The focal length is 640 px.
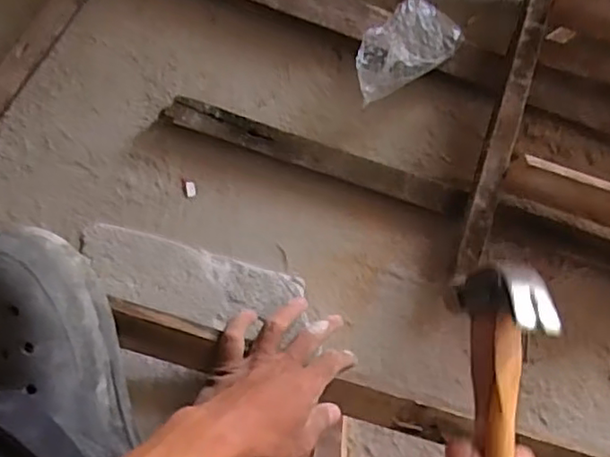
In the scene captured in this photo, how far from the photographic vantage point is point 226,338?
19.85 inches

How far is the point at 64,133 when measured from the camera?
26.99 inches

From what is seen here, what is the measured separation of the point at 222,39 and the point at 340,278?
30.2cm

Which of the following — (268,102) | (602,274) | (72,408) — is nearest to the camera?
(72,408)

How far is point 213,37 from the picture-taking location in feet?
2.383

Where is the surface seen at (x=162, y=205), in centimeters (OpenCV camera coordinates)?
(-14.5, -2.3, 66.3)

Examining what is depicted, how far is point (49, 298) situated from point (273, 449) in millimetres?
180

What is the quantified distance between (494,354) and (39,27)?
60.7 cm

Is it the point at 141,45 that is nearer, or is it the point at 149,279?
the point at 149,279

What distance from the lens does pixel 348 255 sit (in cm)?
64.6

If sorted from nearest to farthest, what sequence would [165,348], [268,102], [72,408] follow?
1. [72,408]
2. [165,348]
3. [268,102]

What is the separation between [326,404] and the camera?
0.507 meters

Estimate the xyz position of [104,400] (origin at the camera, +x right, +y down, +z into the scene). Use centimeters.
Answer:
(-14.0, 12.1, 45.5)

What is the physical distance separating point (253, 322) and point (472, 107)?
0.343 metres

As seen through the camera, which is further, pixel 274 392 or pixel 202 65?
pixel 202 65

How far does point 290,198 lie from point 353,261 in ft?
0.300

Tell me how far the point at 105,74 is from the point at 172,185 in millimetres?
150

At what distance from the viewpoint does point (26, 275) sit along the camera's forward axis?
0.430 metres

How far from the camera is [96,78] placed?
0.704 metres

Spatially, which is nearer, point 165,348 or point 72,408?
point 72,408

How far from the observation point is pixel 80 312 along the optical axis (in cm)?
45.2

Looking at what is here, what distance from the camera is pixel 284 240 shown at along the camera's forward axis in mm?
650

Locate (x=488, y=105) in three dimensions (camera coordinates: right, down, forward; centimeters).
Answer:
(19.7, -13.2, 68.5)
